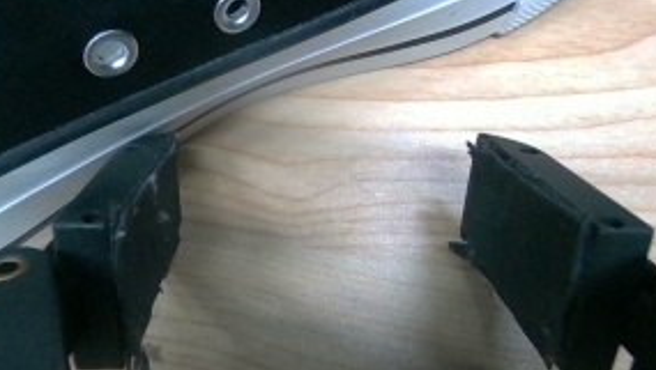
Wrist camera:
point x=97, y=14 camera depth: 7.7 cm.
estimated depth of point x=279, y=171: 11.7 cm.
depth of point x=337, y=143: 12.0 cm.
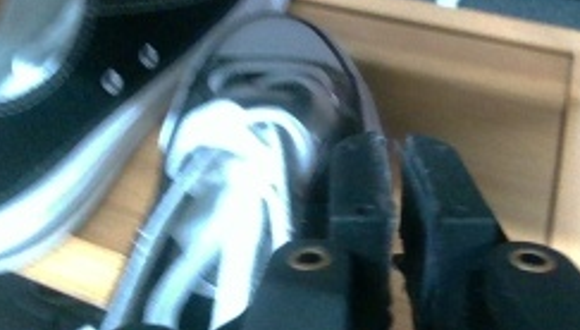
point x=464, y=302 camera depth: 7.8 cm.
estimated depth of point x=509, y=202: 21.4 cm.
depth of point x=275, y=288: 6.7 cm.
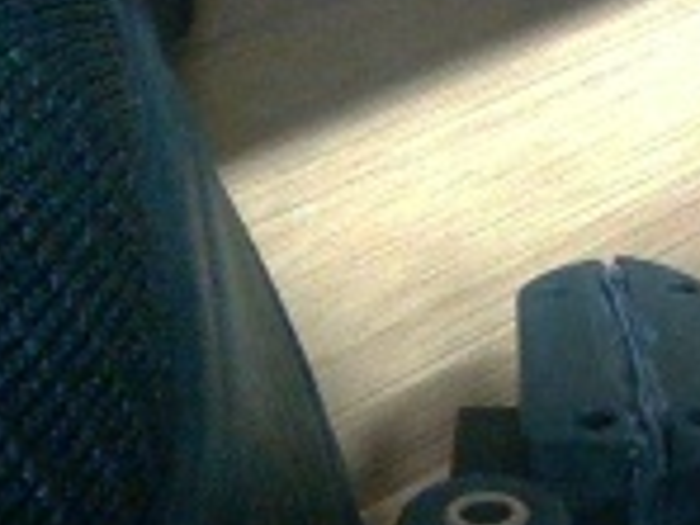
point x=655, y=480 camera depth: 7.4 cm.
estimated depth of point x=314, y=428: 9.9 cm.
depth of point x=342, y=148: 15.1 cm.
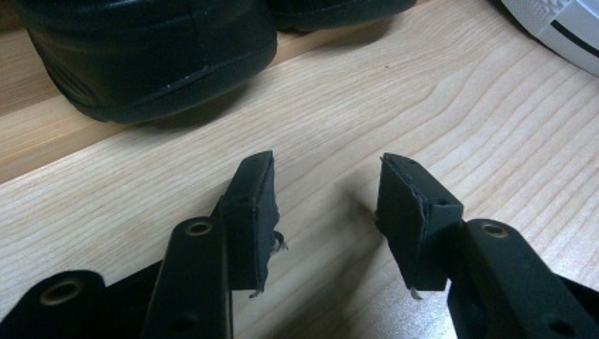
point x=132, y=312 camera depth: 6.0 cm.
estimated depth of point x=109, y=21: 7.9 cm.
depth of point x=253, y=287: 7.4 cm.
